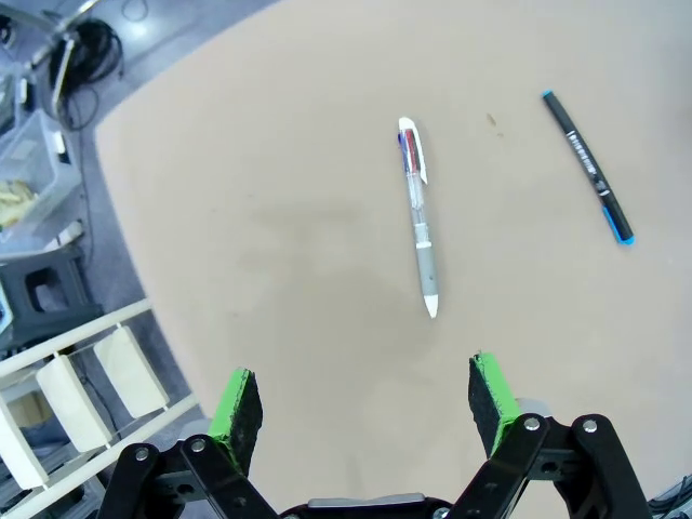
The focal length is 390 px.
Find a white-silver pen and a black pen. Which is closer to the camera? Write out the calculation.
White-silver pen: pixel (418, 223), depth ≈ 26.9 cm
Black pen: pixel (590, 168), depth ≈ 24.3 cm
Depths: 24.3 < 26.9
Answer: black pen
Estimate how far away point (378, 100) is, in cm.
27.0
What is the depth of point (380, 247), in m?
0.283
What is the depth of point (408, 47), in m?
0.262
